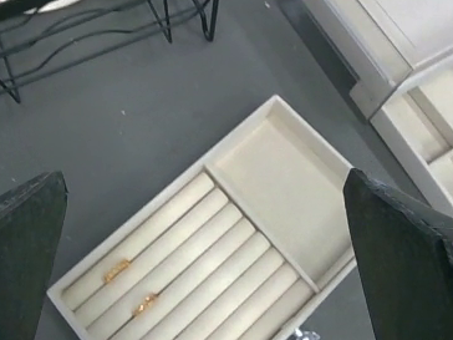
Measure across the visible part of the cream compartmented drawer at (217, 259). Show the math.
True size ≈ 13.4 cm
Edges: (161, 194), (285, 338)
Apparent size = √((285 − 161)² + (338 − 194)²) = 190 px
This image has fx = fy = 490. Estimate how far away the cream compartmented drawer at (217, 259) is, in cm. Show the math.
Depth = focal length × true size / apparent size = 490 × 13.4 / 190 = 34.6 cm
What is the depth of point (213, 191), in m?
0.377
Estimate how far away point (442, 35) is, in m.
0.376
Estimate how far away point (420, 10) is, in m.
0.383
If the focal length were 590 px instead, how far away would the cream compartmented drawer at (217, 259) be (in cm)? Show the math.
Depth = focal length × true size / apparent size = 590 × 13.4 / 190 = 41.6 cm
